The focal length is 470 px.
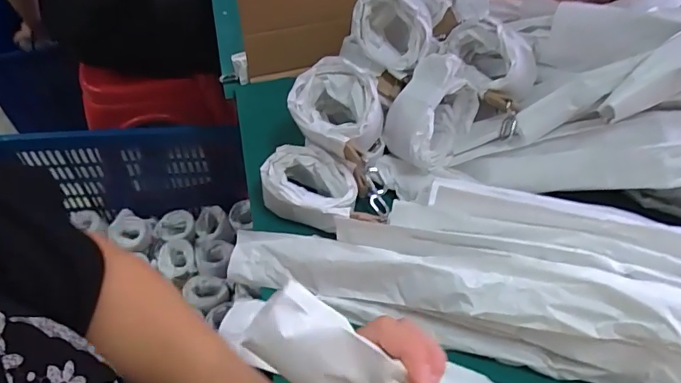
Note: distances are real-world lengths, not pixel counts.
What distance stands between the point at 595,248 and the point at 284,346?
0.307 meters

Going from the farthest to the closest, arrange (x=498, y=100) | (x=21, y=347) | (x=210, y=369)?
(x=498, y=100), (x=210, y=369), (x=21, y=347)

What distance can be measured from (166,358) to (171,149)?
85.9cm

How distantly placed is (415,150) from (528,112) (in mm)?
122

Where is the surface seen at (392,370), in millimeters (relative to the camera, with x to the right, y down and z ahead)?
(26, 91, 247)

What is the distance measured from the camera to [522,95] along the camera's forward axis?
531mm

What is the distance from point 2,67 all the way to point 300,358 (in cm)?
150.7

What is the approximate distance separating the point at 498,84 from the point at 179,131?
2.499ft

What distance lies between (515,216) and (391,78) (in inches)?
8.90

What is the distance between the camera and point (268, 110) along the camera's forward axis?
67.7 cm

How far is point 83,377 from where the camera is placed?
24.1 centimetres

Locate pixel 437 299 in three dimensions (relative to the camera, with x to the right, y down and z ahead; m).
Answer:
(0.086, 0.095, 0.430)

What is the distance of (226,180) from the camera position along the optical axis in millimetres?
1216

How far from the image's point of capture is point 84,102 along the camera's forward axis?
1.100m

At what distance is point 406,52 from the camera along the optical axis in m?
0.545

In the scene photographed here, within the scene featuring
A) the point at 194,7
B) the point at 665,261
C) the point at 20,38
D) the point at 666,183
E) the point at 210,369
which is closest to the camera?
the point at 210,369

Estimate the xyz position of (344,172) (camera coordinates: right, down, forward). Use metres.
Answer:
(0.003, -0.021, 0.510)

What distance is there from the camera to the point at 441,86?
0.497 metres

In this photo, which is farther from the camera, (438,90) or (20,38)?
(20,38)

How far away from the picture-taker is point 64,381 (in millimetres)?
230

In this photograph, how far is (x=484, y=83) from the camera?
521 mm

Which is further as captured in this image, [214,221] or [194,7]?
[214,221]

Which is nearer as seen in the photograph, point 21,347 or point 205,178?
point 21,347
